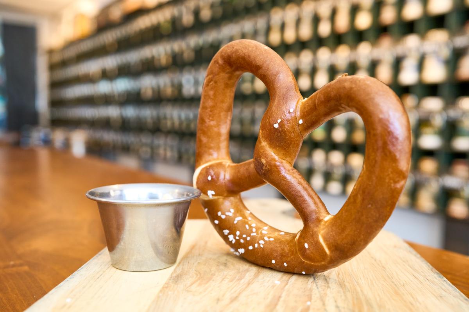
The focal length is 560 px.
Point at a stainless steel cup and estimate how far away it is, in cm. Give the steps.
Pixel: (143, 222)
Endpoints: (106, 237), (199, 195)
Span in the image = sqrt((199 - 106)**2 + (237 - 195)**2) = 102 px
Physical span ~ 5.9 cm
Distance = focal length * physical span / span in the image = 560 * 5.9 / 102 = 32.4 cm
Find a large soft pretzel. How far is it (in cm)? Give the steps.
Pixel: (281, 156)
Endpoints: (206, 72), (372, 238)
Span in the image = sqrt((372 - 206)**2 + (238 - 72)**2) = 235 px
Physical span ~ 13.5 cm
Distance = focal length * physical span / span in the image = 560 * 13.5 / 235 = 32.2 cm
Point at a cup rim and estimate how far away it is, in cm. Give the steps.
Pixel: (143, 202)
Endpoints: (85, 194), (201, 193)
Span in the image = sqrt((201 - 85)**2 + (194 - 193)**2) = 116 px
Physical span ~ 6.7 cm
Distance = focal length * physical span / span in the image = 560 * 6.7 / 116 = 32.3 cm
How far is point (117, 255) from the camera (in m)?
0.323
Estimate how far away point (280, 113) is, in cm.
32.2
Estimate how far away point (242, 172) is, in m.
0.342
